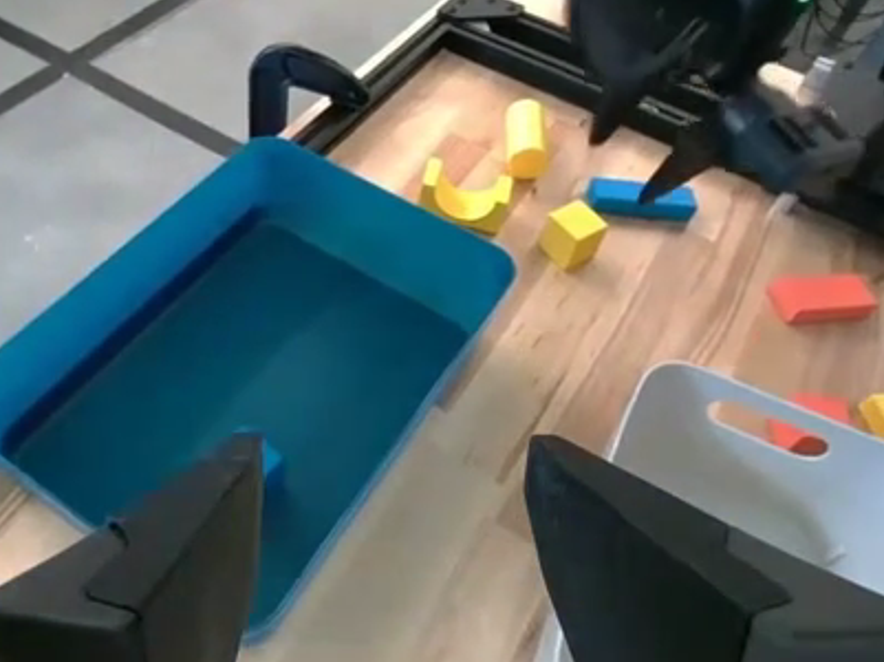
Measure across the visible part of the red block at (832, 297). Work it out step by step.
Actual span ≈ 6.8 cm
Edge pixels: (773, 303), (872, 294)
Span in the image = √((872 - 773)² + (303 - 294)²) = 99 px
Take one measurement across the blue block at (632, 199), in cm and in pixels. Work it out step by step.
Actual span ≈ 7.9 cm
Edge pixels: (587, 194), (694, 206)
Span in the image = √((694 - 587)² + (206 - 194)²) = 108 px
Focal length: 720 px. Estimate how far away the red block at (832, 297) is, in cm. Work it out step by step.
Depth = focal length × actual span / span in the image = 720 × 6.8 / 99 = 49.5 cm
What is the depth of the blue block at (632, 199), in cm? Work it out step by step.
Depth = focal length × actual span / span in the image = 720 × 7.9 / 108 = 52.7 cm
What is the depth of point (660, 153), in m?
0.58
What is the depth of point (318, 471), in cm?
38.9
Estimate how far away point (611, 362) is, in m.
0.45
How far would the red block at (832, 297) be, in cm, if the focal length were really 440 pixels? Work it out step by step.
Depth = focal length × actual span / span in the image = 440 × 6.8 / 99 = 30.2 cm
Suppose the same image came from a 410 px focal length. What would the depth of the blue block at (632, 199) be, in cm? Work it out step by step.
Depth = focal length × actual span / span in the image = 410 × 7.9 / 108 = 30.0 cm
